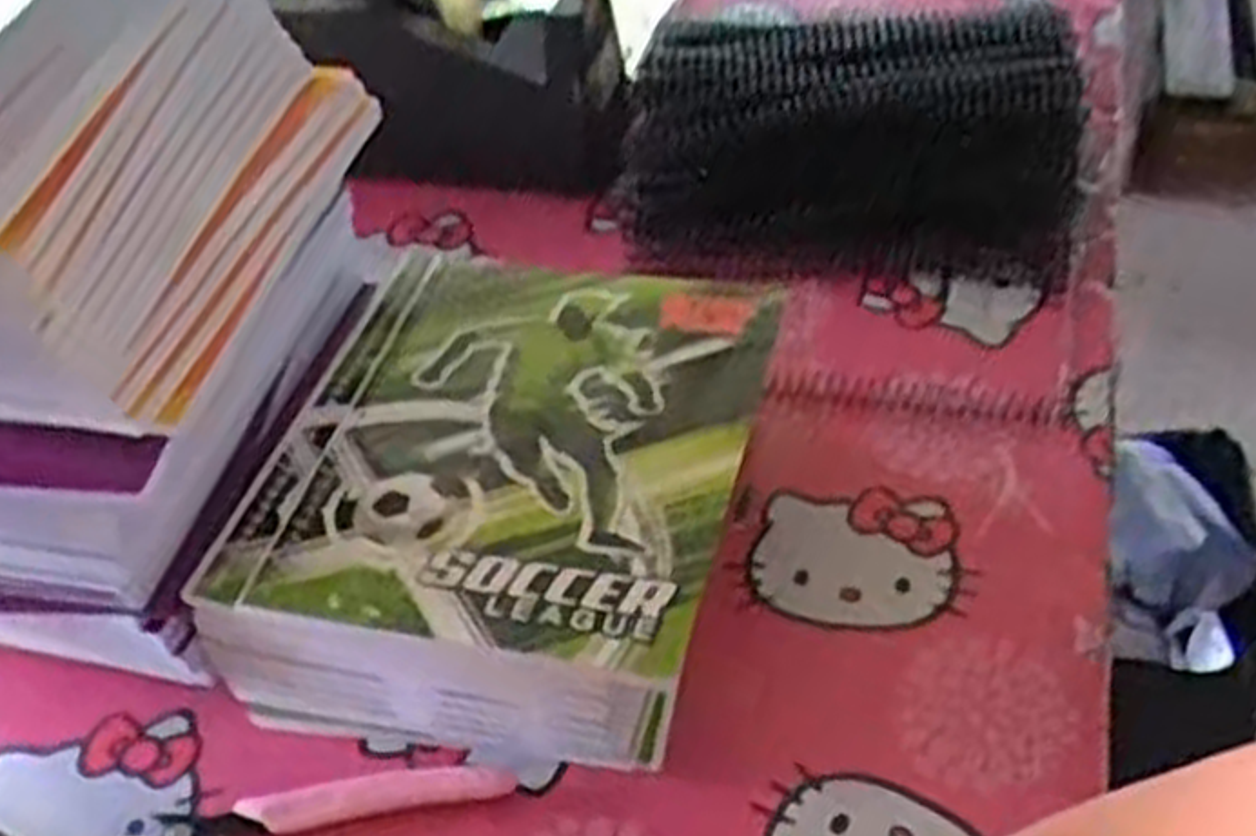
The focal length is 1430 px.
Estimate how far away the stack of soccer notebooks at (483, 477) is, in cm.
54.2
